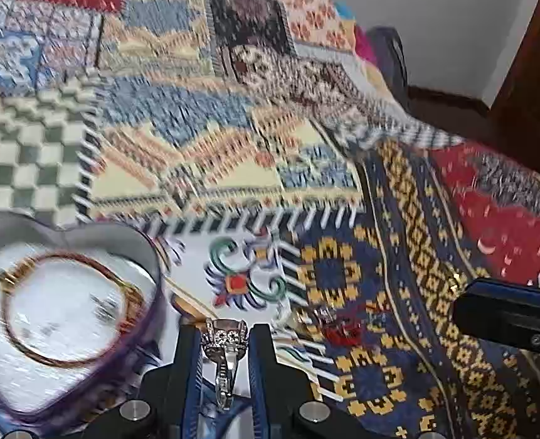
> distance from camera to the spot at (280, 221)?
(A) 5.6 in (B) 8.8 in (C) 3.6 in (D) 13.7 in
(B)
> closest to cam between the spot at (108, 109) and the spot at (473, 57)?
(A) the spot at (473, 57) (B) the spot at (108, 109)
(B)
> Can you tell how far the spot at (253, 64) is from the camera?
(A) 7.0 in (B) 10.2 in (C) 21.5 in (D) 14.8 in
(C)
